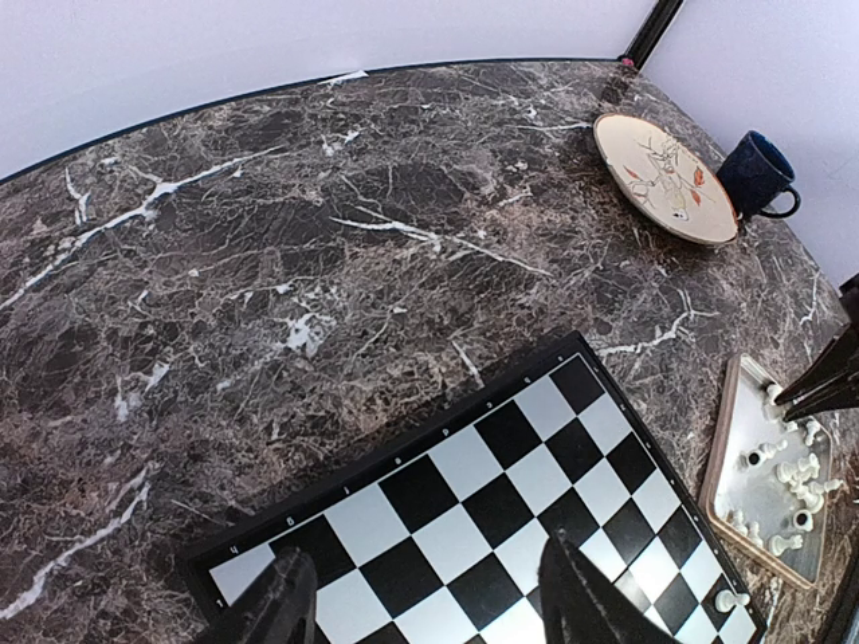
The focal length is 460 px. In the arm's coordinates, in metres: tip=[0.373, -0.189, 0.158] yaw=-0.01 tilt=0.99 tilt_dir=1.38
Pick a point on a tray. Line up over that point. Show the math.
Tray: pixel (746, 425)
Where the gripper would land: (359, 572)
Error right in the image ≈ 0.327 m
Error up in the image ≈ 0.087 m
Image right, in the arm's axes = (cos(yaw), sin(yaw)) = (cos(-0.01), sin(-0.01)) = (1.000, -0.010)
Image up, in the arm's axes = (-sin(yaw), cos(yaw)) = (0.010, 1.000)
Move = error right · image right + error up · image up = 0.327 · (1.000, -0.010) + 0.087 · (0.010, 1.000) = (0.328, 0.084) m
Goal = tip + move = (0.373, -0.189) + (0.328, 0.084) = (0.701, -0.105) m
Length of the move = √(0.328² + 0.084²) = 0.339 m
Already lined up (within 0.02 m)? 0.339 ≥ 0.02, so no
